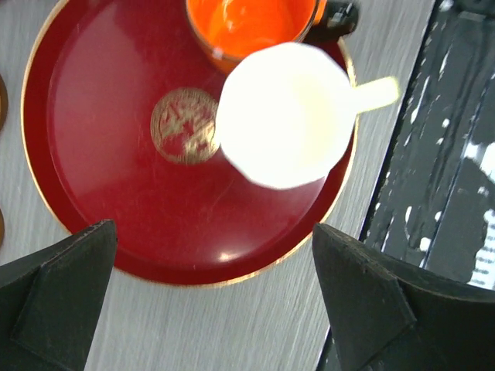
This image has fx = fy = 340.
The straight-line distance between the gripper tips and the pale yellow cup near (285, 116) is 0.090 metres.
Measured left/right from the fingertips, the orange cup near (247, 23) sits 0.028 metres right.
Projected onto the approach axis, the distance from the fingertips to the orange cup near (247, 23) comes to 0.214 metres.
